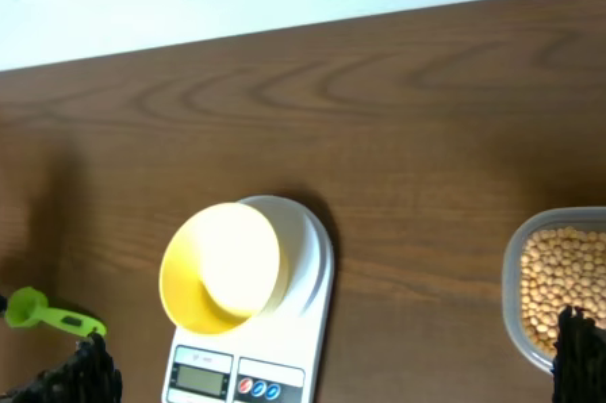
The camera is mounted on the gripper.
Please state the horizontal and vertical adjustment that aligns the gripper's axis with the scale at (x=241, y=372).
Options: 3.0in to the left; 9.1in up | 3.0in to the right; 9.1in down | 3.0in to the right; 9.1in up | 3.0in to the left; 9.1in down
3.0in to the left; 9.1in down
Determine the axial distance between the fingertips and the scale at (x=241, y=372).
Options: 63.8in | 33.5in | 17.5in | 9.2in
9.2in
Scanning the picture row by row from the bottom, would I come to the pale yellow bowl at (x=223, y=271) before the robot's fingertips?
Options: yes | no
no
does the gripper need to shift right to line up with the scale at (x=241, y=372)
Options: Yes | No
No
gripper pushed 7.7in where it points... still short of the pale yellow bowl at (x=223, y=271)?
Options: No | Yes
Yes
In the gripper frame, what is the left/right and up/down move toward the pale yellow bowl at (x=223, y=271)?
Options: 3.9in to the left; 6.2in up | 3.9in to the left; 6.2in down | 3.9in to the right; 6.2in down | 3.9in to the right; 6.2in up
3.9in to the left; 6.2in down
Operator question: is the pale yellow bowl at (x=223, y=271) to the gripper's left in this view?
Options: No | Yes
Yes
